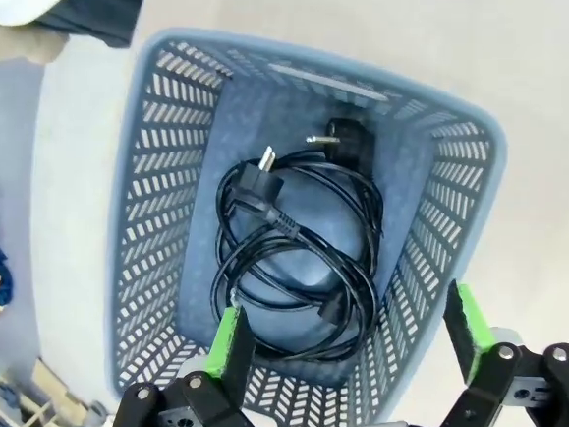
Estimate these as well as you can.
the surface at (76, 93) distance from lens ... 1353 millimetres
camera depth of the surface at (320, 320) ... 344 millimetres
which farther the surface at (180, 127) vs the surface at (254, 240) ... the surface at (254, 240)
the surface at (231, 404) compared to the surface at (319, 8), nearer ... the surface at (231, 404)
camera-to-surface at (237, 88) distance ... 308 millimetres
